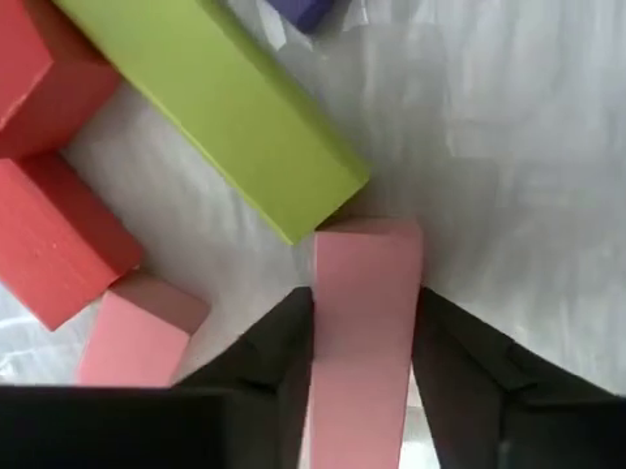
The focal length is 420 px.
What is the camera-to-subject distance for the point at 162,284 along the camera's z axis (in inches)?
4.46

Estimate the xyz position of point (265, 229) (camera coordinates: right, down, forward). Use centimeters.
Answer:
(-1.2, -0.1, 10.9)

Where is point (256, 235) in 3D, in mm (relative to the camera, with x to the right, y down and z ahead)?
(-15, 0, 110)

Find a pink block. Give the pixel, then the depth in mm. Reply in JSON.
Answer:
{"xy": [361, 325], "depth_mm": 97}

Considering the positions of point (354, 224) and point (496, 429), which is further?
point (354, 224)

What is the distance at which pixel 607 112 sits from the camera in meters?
0.091

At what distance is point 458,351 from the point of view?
7.4 centimetres

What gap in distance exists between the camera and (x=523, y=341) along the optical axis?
0.361 ft

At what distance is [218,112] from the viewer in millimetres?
86

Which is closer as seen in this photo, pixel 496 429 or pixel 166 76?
pixel 496 429

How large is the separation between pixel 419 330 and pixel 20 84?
0.096 meters

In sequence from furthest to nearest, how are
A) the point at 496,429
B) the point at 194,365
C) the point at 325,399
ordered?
the point at 194,365 > the point at 325,399 > the point at 496,429

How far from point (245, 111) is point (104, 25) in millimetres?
33

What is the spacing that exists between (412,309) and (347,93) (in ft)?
0.168

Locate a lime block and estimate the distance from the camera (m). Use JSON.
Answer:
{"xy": [215, 106], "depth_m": 0.085}

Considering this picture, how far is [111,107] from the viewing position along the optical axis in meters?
0.104

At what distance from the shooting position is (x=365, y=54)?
9.3 cm

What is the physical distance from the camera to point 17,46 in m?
0.080
